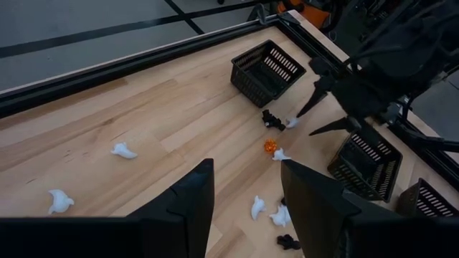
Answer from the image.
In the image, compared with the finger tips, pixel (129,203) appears lower.
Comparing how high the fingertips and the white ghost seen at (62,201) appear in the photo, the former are higher.
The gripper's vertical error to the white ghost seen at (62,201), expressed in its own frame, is 4.3 inches down.
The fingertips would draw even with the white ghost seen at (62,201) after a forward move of 4.7 inches.
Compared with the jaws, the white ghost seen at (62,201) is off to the left.
